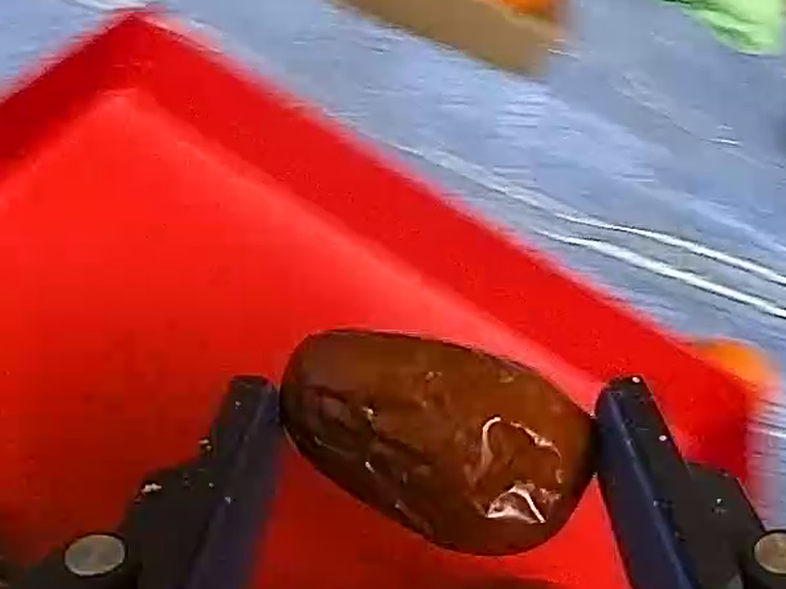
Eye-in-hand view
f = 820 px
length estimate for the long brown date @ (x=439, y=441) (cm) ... 4.8
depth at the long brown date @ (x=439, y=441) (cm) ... 10.8
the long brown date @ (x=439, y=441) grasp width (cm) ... 2.8
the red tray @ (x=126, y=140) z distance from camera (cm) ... 23.5
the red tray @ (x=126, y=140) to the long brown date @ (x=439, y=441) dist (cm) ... 16.6
